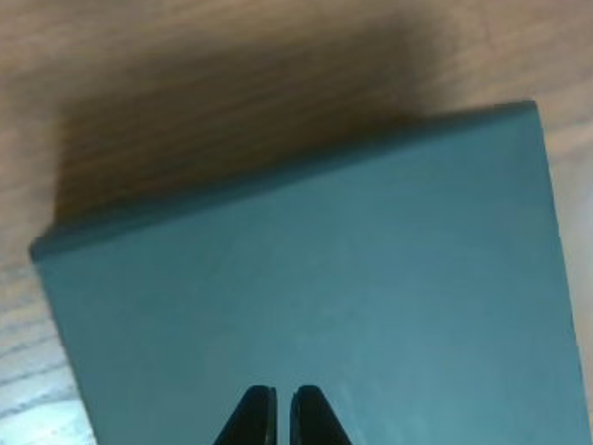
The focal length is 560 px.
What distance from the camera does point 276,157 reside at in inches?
11.14

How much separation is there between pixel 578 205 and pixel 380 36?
0.168 metres

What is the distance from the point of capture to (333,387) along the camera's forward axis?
0.701ft

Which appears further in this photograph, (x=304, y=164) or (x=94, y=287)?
(x=304, y=164)

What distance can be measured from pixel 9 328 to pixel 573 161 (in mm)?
329

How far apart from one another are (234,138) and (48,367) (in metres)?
0.141

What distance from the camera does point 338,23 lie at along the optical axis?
11.26 inches

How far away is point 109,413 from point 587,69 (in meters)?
0.327

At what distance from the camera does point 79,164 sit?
0.828 ft

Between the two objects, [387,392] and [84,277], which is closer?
[84,277]

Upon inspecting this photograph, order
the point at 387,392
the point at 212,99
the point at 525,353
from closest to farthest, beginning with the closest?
the point at 387,392
the point at 525,353
the point at 212,99

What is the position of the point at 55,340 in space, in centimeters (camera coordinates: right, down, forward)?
(-11.4, 5.5, 25.7)

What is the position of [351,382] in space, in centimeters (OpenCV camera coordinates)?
(2.1, 6.2, 21.6)

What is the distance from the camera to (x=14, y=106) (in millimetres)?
241

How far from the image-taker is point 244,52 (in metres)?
0.272

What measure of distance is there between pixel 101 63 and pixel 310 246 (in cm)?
13.4

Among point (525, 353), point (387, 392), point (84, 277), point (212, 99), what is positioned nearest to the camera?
point (84, 277)

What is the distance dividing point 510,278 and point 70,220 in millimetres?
197

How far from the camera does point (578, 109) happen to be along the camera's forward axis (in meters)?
0.342

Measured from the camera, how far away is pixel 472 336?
23.2 cm

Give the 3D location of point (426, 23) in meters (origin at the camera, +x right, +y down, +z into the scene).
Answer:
(0.071, -0.109, 0.303)

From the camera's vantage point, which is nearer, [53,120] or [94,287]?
[94,287]

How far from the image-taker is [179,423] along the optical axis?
196 millimetres
